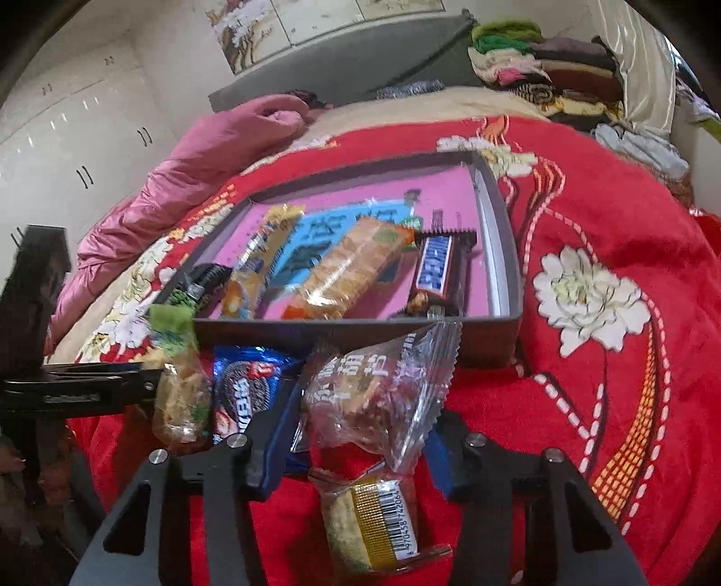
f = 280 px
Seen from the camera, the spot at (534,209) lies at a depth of 171 millimeters.
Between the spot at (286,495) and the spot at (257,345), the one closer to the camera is the spot at (286,495).
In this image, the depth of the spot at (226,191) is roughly 516 millimeters.
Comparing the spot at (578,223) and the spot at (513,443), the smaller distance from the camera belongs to the spot at (513,443).
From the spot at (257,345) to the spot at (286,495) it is 89 millimeters.
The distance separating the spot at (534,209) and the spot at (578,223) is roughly 38 millimeters.
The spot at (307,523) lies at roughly 99 millimeters from the camera.
